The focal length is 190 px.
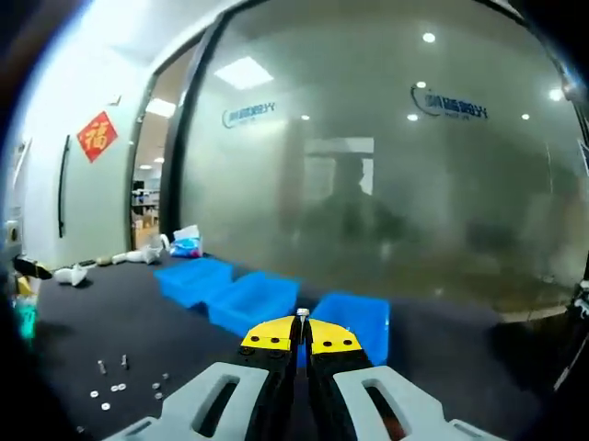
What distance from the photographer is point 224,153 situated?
0.634 m

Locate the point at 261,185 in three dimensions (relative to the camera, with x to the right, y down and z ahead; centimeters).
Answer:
(-12.7, -12.7, 57.5)

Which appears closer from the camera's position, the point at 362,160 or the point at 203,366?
the point at 203,366

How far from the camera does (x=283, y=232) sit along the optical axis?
0.559 m

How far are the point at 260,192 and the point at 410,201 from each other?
1.384 ft

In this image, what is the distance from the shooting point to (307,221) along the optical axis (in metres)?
0.526

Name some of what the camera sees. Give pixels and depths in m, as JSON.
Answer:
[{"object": "small screw", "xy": [302, 314], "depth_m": 0.116}]

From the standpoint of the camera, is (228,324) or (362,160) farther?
(362,160)

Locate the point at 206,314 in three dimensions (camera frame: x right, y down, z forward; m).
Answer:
(-0.185, 0.168, 0.313)

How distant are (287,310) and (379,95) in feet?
1.853

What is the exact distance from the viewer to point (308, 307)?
0.393m

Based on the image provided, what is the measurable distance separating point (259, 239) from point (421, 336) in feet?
1.666

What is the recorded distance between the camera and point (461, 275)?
365 millimetres

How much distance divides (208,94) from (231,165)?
44.6 centimetres

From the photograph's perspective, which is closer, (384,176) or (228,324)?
(228,324)

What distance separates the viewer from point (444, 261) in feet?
1.262

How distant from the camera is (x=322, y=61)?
0.450m

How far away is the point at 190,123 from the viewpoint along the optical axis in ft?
2.382
